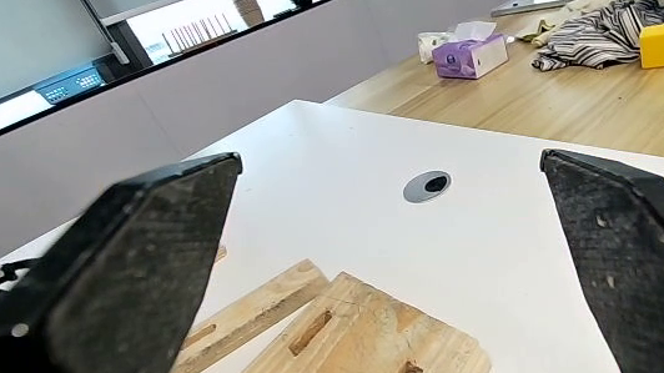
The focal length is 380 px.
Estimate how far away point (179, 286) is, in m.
0.072
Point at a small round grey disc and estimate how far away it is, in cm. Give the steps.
Pixel: (432, 184)
Endpoints: (404, 197), (449, 175)
Size in the image = √((449 - 404)² + (197 - 175)²) = 50 px
Real size ≈ 6.1 cm
Distance = focal length × real size / size in the image = 380 × 6.1 / 50 = 46.4 cm
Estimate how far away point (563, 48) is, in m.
0.641
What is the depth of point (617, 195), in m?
0.069
